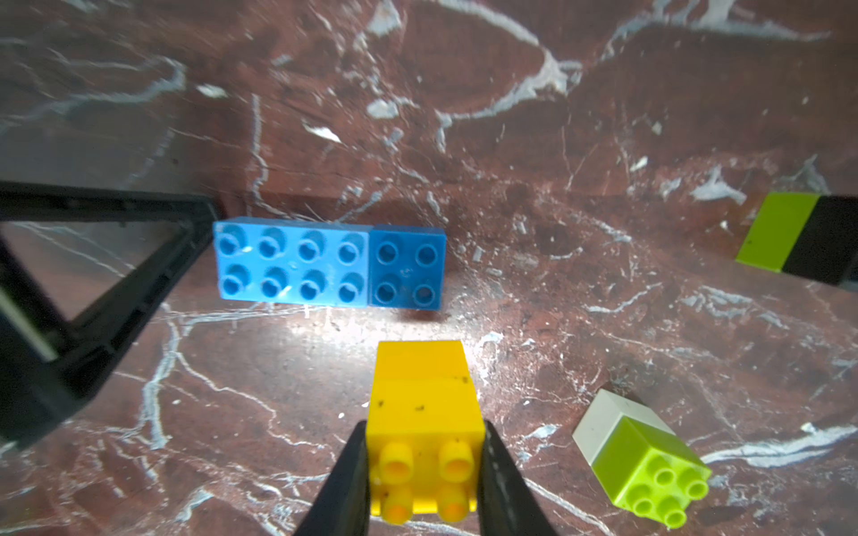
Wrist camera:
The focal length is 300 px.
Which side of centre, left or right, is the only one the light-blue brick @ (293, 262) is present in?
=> left
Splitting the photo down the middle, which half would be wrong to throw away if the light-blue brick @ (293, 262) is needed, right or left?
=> left
